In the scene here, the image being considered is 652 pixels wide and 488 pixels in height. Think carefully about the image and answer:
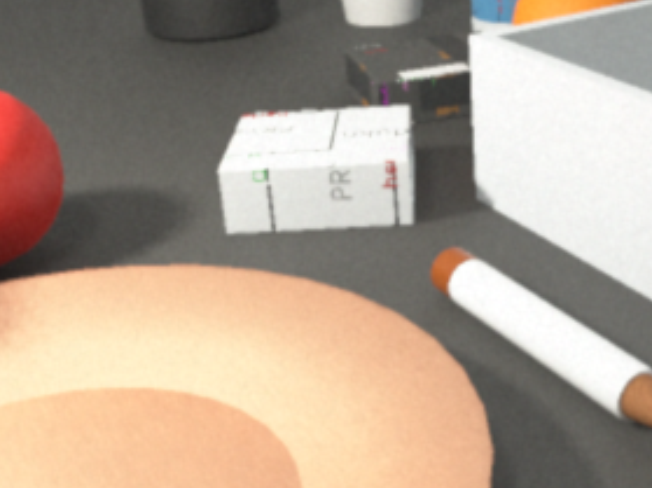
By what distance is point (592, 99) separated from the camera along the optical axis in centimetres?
42.5

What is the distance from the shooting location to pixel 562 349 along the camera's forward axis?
37.1 centimetres

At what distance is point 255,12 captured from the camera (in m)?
0.814

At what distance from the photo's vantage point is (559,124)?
449 mm

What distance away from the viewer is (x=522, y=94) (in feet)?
1.535

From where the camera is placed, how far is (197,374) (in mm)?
395

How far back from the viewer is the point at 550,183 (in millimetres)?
466

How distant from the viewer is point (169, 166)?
0.595 meters

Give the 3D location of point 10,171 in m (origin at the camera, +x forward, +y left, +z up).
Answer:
(0.468, 0.120, 0.028)

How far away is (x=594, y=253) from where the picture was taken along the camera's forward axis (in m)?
0.450
